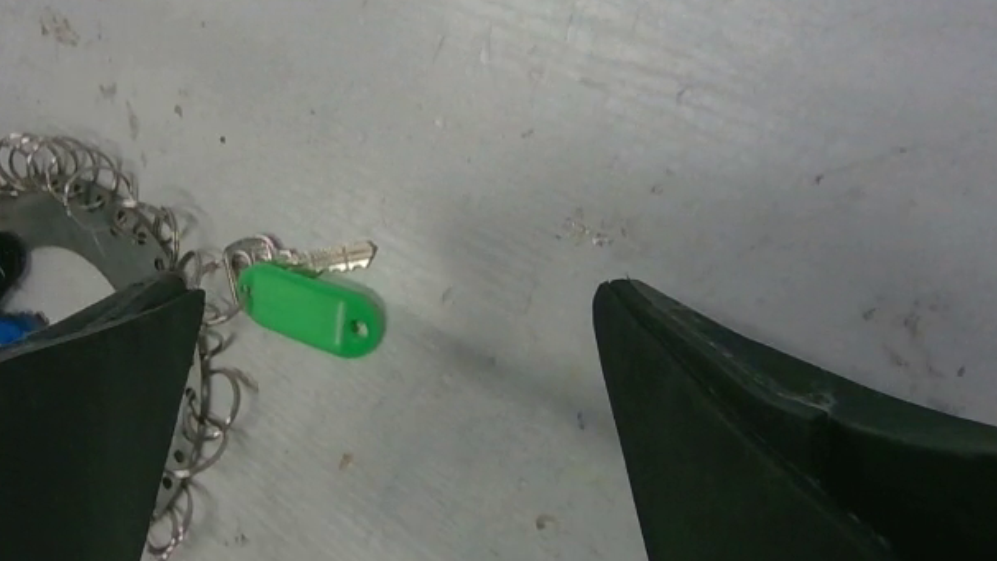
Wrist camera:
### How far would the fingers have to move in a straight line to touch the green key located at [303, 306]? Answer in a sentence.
Distance from the claw tips to the green key located at [303, 306] is estimated at 3.0 inches.

